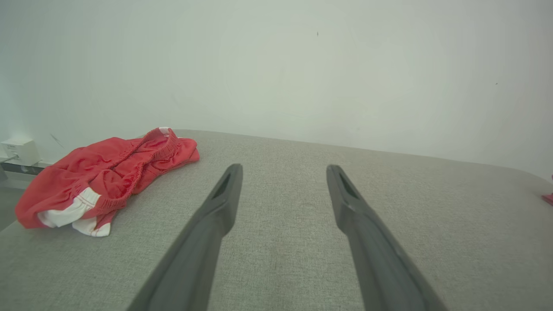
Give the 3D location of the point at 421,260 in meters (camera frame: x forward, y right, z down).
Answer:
(0.232, 0.162, 0.110)

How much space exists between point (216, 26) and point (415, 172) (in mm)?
602

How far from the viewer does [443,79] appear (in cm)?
60.0

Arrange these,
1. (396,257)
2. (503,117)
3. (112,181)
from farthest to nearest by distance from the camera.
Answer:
(503,117), (112,181), (396,257)

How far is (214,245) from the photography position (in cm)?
7.5

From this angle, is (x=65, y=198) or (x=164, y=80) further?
(x=164, y=80)

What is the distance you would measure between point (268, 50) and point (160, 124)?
41.1 cm

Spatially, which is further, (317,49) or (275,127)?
(275,127)

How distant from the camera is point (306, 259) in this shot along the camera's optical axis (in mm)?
221

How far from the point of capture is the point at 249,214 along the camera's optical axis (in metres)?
0.264

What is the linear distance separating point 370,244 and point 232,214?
0.053m

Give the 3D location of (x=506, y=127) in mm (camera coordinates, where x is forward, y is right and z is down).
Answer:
(658, 757, -124)

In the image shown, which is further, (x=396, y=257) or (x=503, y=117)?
(x=503, y=117)

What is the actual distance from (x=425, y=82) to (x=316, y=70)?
0.326m

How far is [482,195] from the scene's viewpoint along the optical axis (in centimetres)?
36.1

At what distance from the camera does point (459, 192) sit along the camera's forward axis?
359 mm

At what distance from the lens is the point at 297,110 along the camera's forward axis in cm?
64.8

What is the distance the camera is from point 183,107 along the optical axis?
2.120ft

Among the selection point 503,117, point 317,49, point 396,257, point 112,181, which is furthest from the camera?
point 503,117

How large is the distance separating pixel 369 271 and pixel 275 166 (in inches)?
11.90

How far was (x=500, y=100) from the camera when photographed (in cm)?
62.2

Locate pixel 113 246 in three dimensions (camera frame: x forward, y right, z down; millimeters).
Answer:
(214, -176, 87)

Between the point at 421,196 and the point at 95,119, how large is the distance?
3.030 feet
